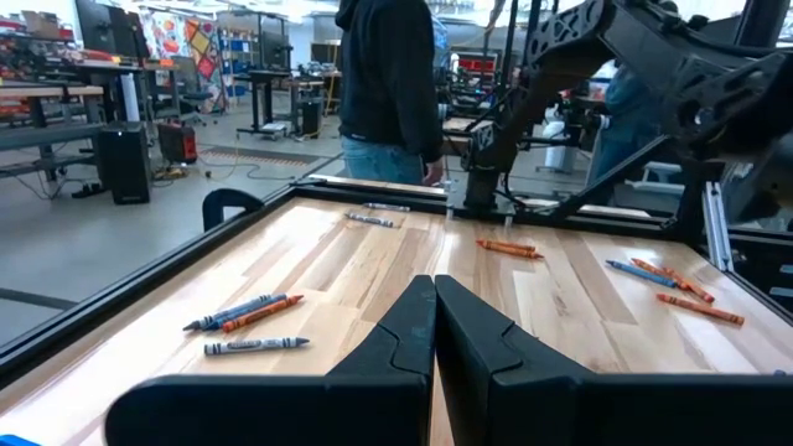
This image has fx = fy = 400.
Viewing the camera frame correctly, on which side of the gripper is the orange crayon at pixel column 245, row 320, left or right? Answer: left
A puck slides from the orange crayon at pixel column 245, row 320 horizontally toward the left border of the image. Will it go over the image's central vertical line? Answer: no
